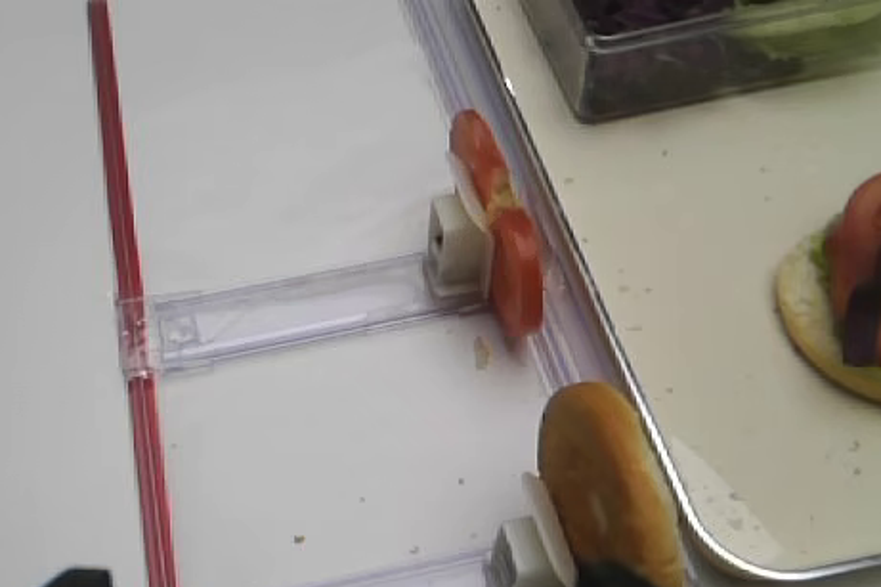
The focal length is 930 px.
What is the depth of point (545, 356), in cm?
38.0
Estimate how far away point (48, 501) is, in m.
0.359
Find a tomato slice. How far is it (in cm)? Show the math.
Position in the image: (516, 282)
Edges: (515, 207), (515, 339)
Apparent size = 339 − 207 = 132 px
Actual size ≈ 4.9 cm
Distance = focal length × actual size / apparent size = 930 × 4.9 / 132 = 34.5 cm
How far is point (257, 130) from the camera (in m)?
0.452
